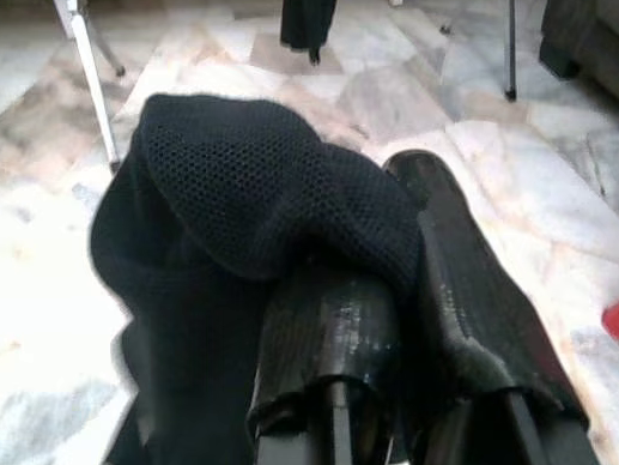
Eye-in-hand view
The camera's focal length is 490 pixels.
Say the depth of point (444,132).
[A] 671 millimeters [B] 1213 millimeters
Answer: B
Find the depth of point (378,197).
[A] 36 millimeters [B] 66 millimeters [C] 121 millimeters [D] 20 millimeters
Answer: B
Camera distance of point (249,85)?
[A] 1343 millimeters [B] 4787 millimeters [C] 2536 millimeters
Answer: A
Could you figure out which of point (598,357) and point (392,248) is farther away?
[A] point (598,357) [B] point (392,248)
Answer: A
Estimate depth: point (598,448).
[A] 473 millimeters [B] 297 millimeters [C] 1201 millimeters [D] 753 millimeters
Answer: D
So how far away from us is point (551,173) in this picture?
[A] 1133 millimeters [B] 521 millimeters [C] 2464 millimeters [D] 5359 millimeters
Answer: A
